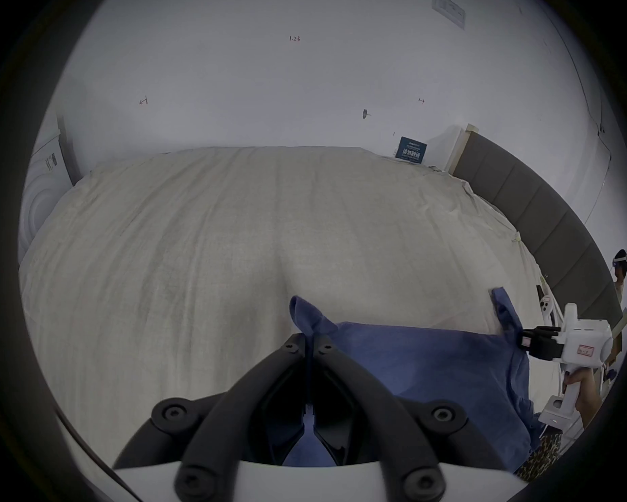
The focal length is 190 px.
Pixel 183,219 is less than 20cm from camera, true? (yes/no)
no
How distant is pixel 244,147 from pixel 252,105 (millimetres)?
192
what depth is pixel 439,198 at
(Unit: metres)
0.559
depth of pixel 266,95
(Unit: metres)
0.577
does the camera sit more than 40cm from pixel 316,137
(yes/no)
yes
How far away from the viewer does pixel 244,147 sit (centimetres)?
63.7
